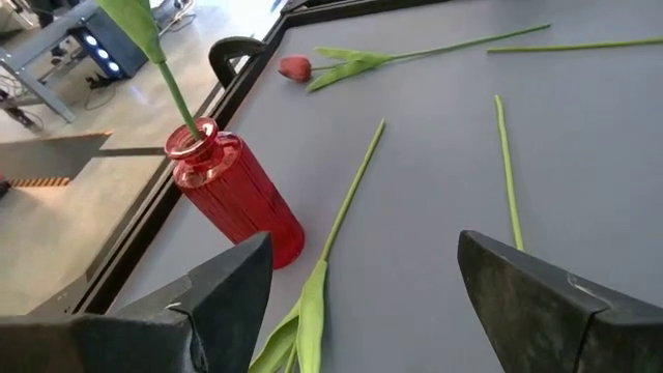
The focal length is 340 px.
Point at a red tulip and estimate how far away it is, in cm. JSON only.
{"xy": [295, 65], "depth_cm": 44.6}
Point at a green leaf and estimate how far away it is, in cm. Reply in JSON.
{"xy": [312, 311], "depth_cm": 23.6}
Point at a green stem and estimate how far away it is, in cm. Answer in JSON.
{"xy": [498, 99], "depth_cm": 33.0}
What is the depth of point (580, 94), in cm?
30.7
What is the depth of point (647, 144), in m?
0.257
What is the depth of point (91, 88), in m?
2.972
